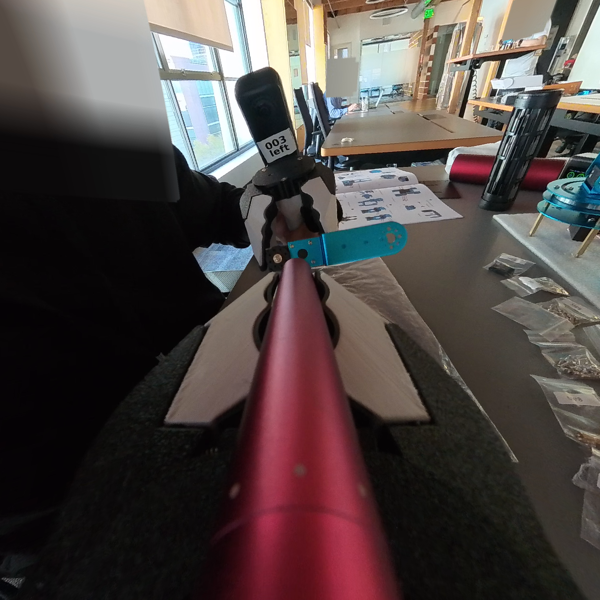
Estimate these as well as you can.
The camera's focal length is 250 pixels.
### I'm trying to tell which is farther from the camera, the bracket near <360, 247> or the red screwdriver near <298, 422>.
The bracket is farther.

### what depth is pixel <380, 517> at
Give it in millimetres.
Roughly 44 mm.

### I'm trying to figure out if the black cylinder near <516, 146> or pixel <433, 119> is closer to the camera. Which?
Going with the black cylinder near <516, 146>.

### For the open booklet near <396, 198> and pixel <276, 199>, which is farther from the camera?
That's the open booklet near <396, 198>.

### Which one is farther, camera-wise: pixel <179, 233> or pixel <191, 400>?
I think pixel <179, 233>.

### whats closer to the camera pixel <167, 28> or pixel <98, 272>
Pixel <98, 272> is closer.

